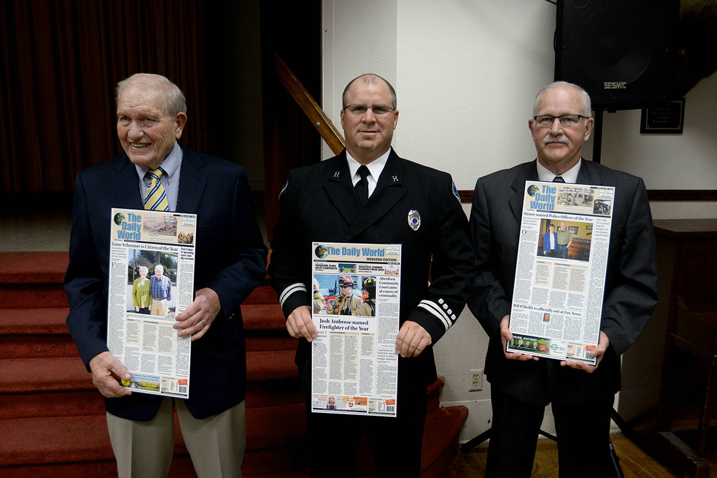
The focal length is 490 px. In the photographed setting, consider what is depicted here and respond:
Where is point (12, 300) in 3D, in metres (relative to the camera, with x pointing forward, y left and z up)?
(2.63, 1.84, -0.33)

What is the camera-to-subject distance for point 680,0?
225 centimetres

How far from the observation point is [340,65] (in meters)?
2.71

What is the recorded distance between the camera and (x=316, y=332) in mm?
1354

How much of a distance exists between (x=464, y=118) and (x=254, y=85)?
4161mm

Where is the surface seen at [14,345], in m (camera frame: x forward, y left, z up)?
(2.41, 1.69, -0.52)

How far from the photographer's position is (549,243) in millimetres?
1415

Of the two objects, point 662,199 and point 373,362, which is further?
point 662,199

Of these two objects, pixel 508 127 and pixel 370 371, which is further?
pixel 508 127

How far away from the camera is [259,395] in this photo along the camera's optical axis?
2.30 metres

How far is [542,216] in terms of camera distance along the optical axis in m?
1.41

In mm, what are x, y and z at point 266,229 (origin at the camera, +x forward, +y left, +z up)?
(4059, 760, 79)

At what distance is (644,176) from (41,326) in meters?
3.17

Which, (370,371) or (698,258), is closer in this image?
(370,371)

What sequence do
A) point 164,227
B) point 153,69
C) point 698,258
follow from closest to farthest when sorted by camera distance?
point 164,227 → point 698,258 → point 153,69

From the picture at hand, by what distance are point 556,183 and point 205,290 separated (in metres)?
1.03

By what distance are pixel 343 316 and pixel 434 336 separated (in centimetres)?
26

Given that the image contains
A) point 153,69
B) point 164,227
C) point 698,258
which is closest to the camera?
point 164,227

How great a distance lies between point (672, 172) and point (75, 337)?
2.87 m

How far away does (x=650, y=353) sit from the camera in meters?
2.55

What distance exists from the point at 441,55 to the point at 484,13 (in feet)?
0.97

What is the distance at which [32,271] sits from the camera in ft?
8.57

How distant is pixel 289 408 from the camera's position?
2.26m
